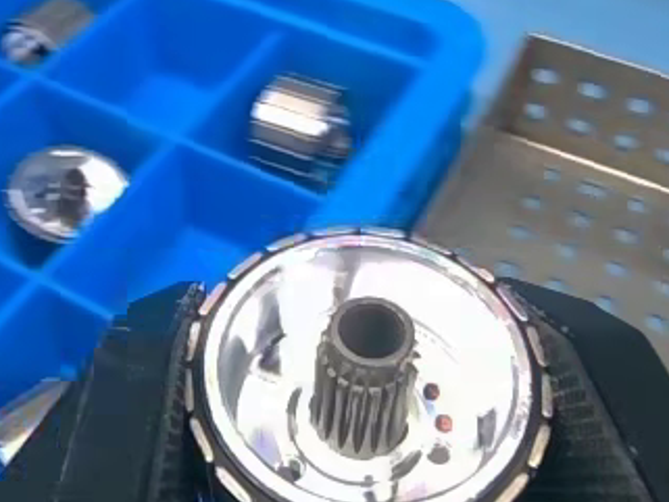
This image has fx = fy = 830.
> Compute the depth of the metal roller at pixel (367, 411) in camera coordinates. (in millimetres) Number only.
77
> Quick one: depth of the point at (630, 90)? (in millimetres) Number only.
275
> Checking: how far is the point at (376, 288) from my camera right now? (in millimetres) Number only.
88
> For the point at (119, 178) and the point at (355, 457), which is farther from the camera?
point at (119, 178)
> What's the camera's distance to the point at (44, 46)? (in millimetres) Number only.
268
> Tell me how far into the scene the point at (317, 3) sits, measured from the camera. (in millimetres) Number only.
257
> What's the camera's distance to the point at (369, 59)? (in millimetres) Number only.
257
